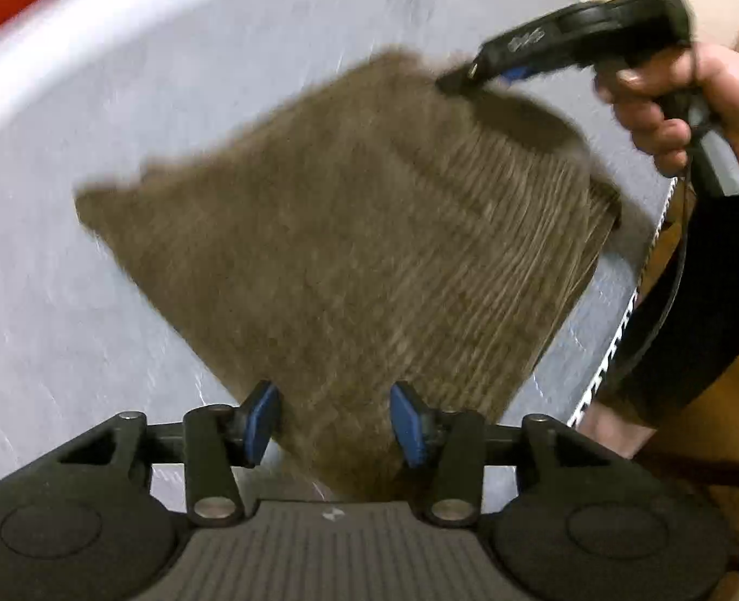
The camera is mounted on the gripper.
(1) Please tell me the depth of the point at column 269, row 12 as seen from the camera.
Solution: Approx. 36.1 cm.
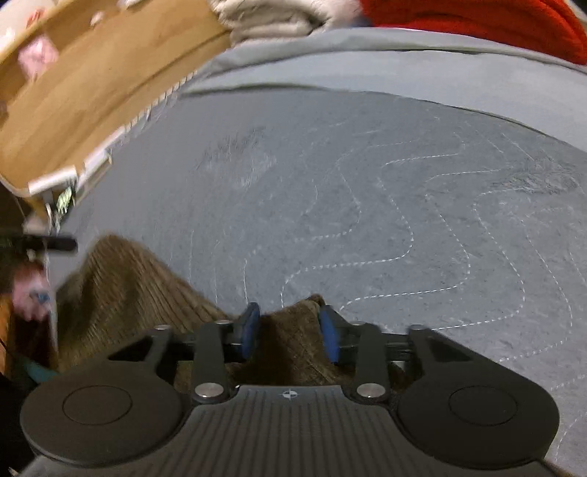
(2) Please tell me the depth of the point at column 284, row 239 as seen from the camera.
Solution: Approx. 28.0 cm.
